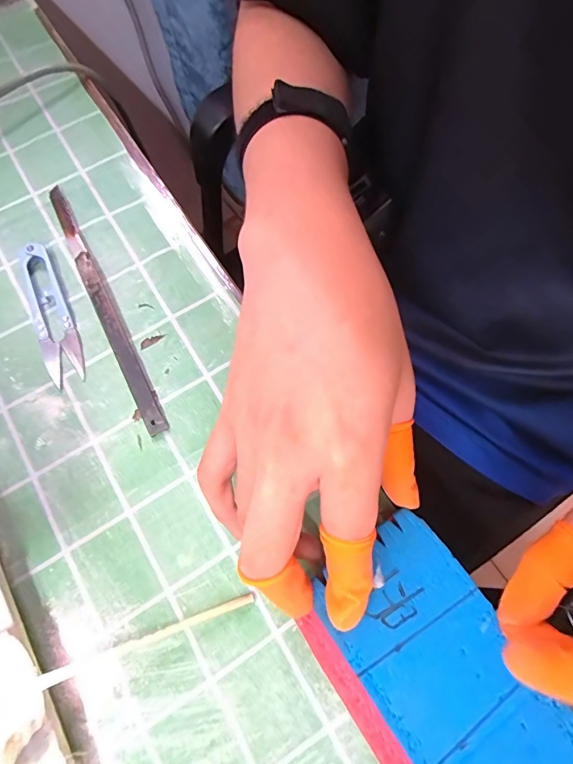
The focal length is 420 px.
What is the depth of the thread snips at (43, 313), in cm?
27.1
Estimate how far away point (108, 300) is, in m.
0.270
